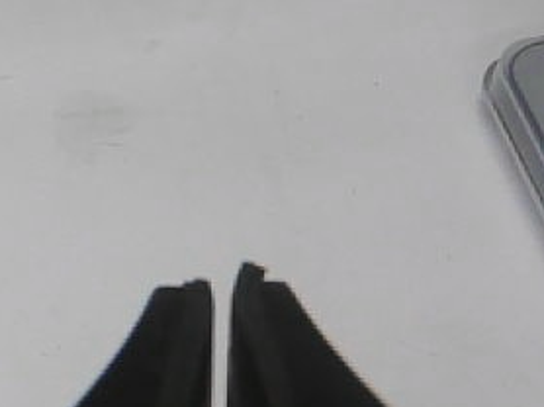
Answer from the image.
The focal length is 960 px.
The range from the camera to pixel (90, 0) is 50.9cm.
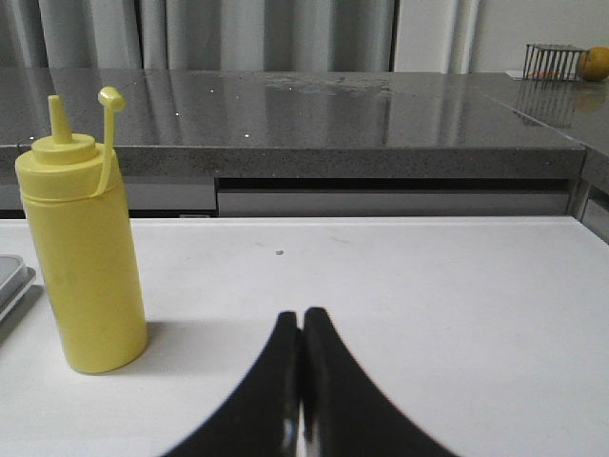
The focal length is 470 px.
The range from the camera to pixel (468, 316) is 42.6cm.
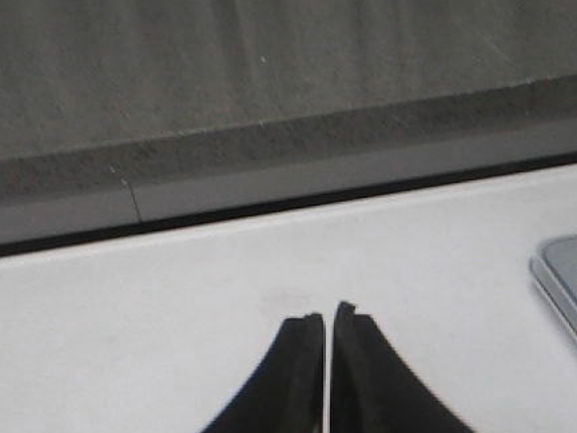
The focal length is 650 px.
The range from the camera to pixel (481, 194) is 61.0cm.
